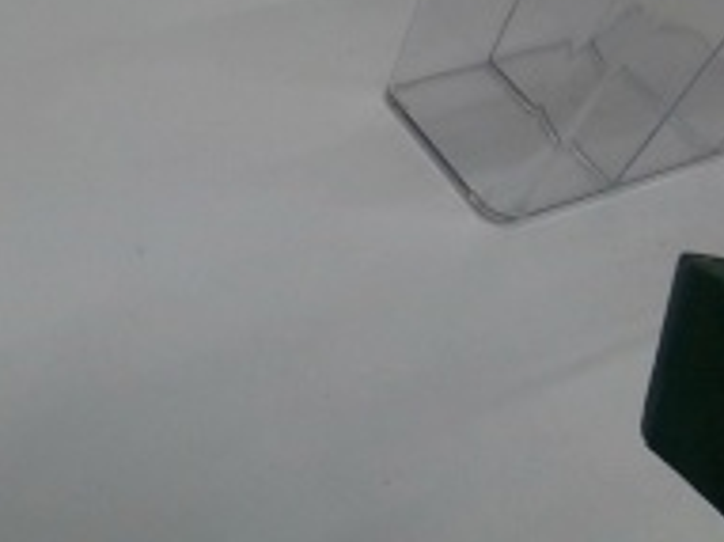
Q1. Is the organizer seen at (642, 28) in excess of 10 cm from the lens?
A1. yes

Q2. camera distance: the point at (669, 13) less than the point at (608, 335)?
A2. yes

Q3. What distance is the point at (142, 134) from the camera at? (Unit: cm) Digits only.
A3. 22.4

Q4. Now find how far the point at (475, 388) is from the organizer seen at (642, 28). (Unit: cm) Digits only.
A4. 8.6

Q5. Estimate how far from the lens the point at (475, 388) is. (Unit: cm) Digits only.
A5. 20.2

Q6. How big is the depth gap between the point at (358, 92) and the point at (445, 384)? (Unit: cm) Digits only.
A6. 5.5

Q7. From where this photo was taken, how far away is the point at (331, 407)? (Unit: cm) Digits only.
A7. 18.8

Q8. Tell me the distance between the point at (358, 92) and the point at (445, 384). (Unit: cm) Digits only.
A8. 10.0

